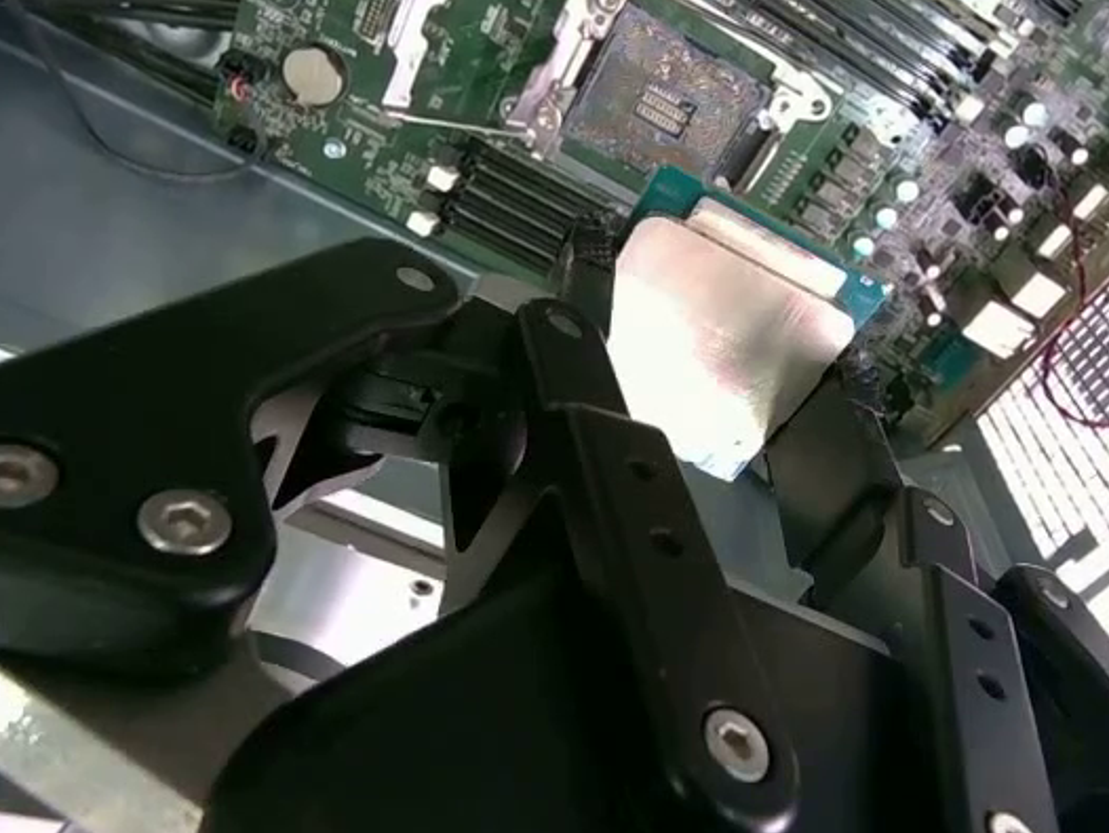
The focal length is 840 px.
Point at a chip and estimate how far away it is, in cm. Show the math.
Location: (660, 100)
Opposite edges: (593, 69), (732, 141)
Size in pixels = √((732 - 593)² + (141 - 69)²) = 157 px
Actual size ≈ 5.5 cm
Depth = focal length × actual size / size in pixels = 840 × 5.5 / 157 = 29.4 cm
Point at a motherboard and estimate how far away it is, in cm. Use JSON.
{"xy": [905, 72], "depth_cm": 28.8}
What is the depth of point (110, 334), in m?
0.073
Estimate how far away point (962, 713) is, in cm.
7.7
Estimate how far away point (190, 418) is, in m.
0.069
